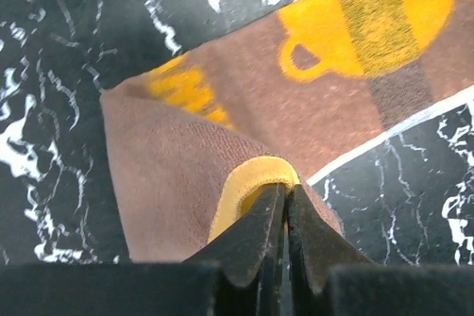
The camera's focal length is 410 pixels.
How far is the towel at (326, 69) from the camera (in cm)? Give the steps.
Actual size: about 12.5 cm
Edge pixels: (295, 2), (364, 150)
Size in the image = sqrt((364 - 295)^2 + (150 - 2)^2) = 163 px
Depth = focal length * actual size / size in the image = 410 * 12.5 / 163 = 31.4 cm
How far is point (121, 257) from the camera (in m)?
0.307
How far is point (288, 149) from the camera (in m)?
0.310
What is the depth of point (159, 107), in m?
0.281
